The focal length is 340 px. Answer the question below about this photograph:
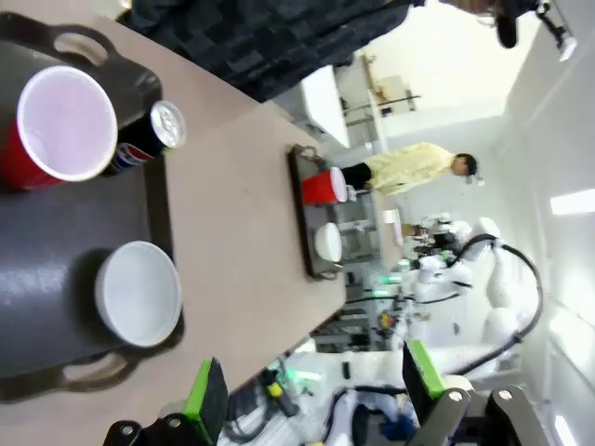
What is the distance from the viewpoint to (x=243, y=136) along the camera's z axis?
2.408 ft

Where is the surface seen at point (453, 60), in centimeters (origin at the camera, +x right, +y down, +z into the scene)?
(184.0, -191.5, 317.0)

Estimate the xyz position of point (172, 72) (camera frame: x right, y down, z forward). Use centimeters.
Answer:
(-21.1, -28.4, 53.4)

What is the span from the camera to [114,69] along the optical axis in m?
0.403

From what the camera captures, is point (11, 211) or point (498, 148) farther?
point (498, 148)

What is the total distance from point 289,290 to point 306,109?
0.639m

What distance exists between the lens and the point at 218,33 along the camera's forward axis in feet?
1.916

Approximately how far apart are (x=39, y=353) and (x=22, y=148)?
8.40 inches

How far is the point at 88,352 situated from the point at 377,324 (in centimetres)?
274.1

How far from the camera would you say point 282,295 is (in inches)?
31.51

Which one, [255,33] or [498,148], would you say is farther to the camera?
[498,148]

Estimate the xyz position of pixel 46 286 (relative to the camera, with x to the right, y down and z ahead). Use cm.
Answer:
(-26.3, 6.1, 29.3)

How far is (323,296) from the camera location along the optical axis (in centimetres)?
104.3

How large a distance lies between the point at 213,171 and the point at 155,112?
0.284 meters

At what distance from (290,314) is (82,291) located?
557mm

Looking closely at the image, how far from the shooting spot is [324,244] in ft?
3.273

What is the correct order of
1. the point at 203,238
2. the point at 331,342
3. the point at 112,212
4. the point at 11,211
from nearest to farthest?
1. the point at 11,211
2. the point at 112,212
3. the point at 203,238
4. the point at 331,342

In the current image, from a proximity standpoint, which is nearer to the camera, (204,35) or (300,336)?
(204,35)

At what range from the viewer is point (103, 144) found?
10.65 inches

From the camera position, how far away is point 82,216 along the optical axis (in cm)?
35.4

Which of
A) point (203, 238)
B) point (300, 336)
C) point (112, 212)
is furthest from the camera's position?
point (300, 336)

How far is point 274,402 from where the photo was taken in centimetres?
97.3

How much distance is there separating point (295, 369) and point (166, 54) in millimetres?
1040
